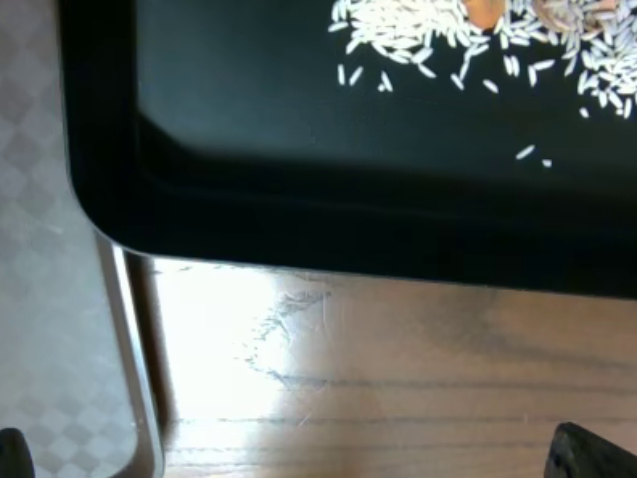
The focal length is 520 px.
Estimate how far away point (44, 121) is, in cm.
18.3
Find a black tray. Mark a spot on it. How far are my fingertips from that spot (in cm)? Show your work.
Where the fingertips would meet: at (277, 472), depth ≈ 9.5 cm
Black tray: at (248, 163), depth ≈ 19.0 cm
Forward = object depth - fingertip depth = 19.0 - 9.5 = 9.5 cm
Right of the fingertips ≈ -1.1 cm
Down from the fingertips ≈ -7.8 cm
Distance = √(forward² + right² + down²) = √(9.5² + (-1.1)² + (-7.8)²) = 12.3 cm
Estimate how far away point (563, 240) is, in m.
0.20
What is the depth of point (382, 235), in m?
0.19
